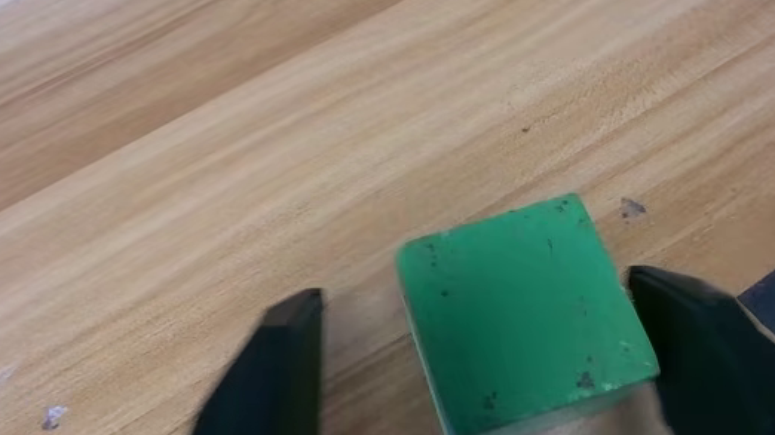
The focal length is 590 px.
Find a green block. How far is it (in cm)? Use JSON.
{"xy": [529, 331], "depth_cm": 11.0}
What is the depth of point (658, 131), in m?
0.171
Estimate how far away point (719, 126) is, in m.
0.170
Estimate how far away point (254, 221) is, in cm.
16.7
